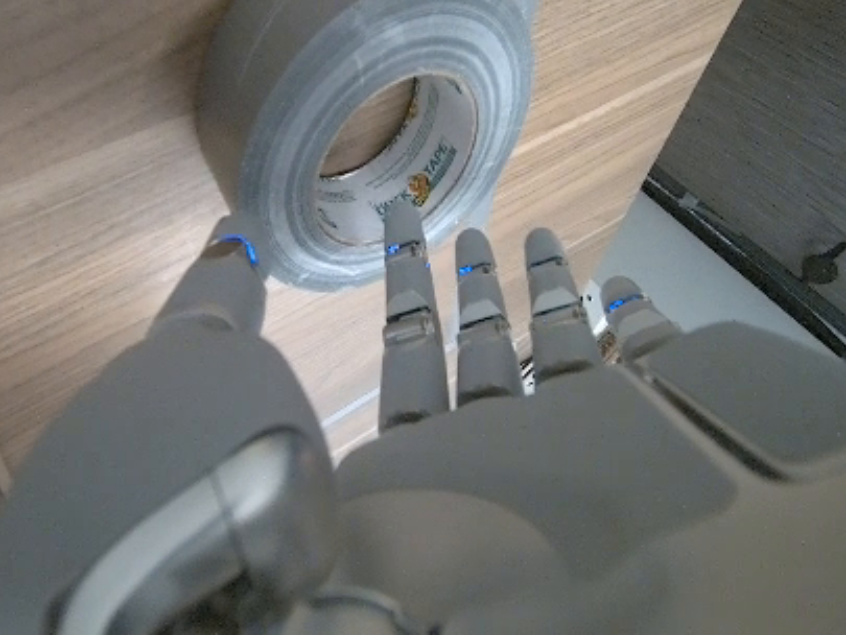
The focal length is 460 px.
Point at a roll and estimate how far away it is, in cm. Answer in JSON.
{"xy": [360, 15], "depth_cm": 14.6}
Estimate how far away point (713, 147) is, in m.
1.60
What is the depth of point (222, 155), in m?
0.17
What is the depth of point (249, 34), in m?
0.16
